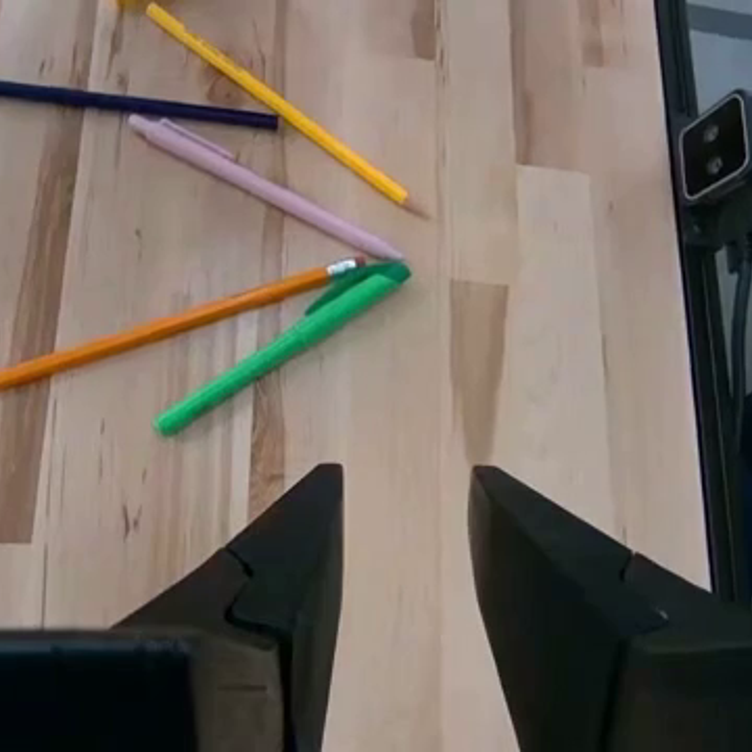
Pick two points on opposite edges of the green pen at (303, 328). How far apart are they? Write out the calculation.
Real size: about 13.5 cm
Endpoints: (160, 430), (396, 264)
Apparent size = sqrt((396 - 160)^2 + (430 - 264)^2) = 289 px
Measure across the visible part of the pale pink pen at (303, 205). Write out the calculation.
Real size: about 14.9 cm
Endpoints: (131, 117), (402, 256)
Apparent size = sqrt((402 - 131)^2 + (256 - 117)^2) = 305 px
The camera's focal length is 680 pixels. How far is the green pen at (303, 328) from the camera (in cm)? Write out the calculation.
Depth = focal length * real size / apparent size = 680 * 13.5 / 289 = 31.8 cm
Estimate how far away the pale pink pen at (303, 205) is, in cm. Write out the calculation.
Depth = focal length * real size / apparent size = 680 * 14.9 / 305 = 33.2 cm
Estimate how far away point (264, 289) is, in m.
0.32
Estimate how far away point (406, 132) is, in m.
0.36
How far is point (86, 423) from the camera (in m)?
0.30
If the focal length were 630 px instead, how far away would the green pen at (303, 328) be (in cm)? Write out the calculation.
Depth = focal length * real size / apparent size = 630 * 13.5 / 289 = 29.4 cm
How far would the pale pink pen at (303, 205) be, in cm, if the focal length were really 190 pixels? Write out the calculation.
Depth = focal length * real size / apparent size = 190 * 14.9 / 305 = 9.3 cm
